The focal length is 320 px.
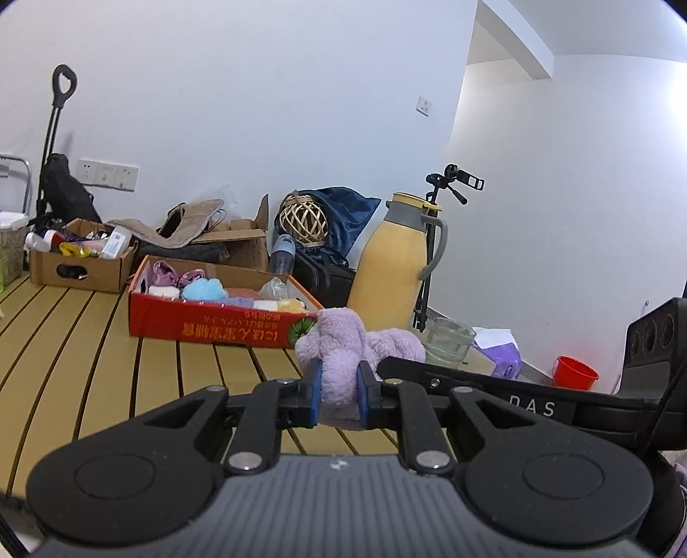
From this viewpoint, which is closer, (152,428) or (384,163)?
(152,428)

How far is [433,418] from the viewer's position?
0.256ft

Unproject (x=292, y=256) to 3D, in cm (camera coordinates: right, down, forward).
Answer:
(-13.5, -9.1, 89.8)

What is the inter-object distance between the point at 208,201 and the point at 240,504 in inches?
38.98

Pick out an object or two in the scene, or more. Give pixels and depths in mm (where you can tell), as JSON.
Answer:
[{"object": "slatted yellow wooden table", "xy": [107, 365], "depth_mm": 319}, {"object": "grey handle", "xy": [443, 242], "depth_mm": 580}, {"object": "fluffy lilac plush cloth", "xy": [344, 348], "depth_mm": 154}, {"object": "clear drinking glass", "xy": [449, 341]}, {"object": "shallow red cardboard box", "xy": [206, 329], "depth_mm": 452}]

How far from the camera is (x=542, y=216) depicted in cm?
201.3

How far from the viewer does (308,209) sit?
113.2cm

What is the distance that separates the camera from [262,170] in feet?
3.770

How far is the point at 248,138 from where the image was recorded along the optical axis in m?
1.083

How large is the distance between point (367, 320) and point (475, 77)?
3.073m

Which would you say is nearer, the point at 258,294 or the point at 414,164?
the point at 258,294

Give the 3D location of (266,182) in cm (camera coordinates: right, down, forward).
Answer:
(-28.6, -40.9, 117.2)

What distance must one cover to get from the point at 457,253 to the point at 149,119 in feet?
7.897

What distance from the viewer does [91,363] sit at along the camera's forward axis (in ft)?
1.007

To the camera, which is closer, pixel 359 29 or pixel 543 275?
pixel 359 29

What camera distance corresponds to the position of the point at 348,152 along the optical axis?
1.289 metres

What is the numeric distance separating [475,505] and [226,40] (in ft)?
4.517

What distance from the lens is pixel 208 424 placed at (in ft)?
0.248
